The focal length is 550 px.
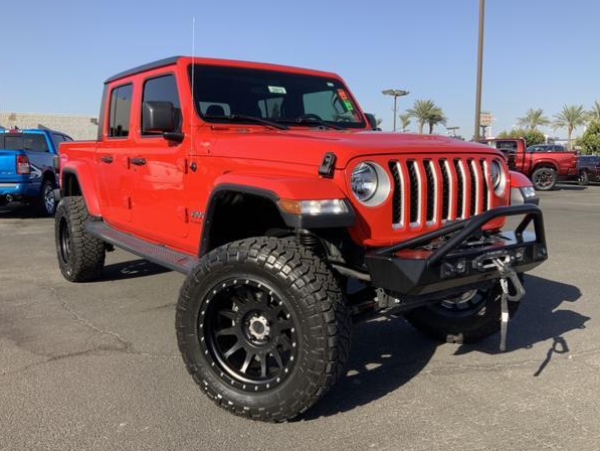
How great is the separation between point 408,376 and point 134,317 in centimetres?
235

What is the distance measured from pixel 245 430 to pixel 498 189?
212 cm

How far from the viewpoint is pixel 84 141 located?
5870 millimetres

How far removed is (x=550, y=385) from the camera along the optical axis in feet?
10.9

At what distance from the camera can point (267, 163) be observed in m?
3.09

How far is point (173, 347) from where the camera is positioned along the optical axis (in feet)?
12.7

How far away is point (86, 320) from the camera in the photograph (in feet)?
14.7

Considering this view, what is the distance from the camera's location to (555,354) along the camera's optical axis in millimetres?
3836

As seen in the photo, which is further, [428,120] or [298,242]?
[428,120]

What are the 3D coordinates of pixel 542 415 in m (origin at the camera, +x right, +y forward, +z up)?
(1.29, 2.94, -1.01)

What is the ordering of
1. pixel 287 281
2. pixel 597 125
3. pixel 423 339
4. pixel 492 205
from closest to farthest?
pixel 287 281 < pixel 492 205 < pixel 423 339 < pixel 597 125

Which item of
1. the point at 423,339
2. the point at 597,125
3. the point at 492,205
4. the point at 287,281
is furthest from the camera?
the point at 597,125

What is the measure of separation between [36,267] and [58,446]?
445cm

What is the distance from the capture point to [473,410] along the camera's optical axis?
300 cm

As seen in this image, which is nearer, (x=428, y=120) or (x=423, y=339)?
(x=423, y=339)

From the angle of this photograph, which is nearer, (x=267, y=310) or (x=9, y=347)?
(x=267, y=310)

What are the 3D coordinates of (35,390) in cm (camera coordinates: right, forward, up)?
(-154, 319, -96)

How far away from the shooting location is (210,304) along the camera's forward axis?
298 centimetres

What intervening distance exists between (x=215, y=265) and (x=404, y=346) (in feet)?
5.77

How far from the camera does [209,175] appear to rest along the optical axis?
136 inches

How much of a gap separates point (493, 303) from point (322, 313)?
1.68 m

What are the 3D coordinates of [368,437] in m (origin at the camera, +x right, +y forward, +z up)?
(0.34, 2.71, -1.04)

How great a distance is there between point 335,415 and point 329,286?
2.54 ft
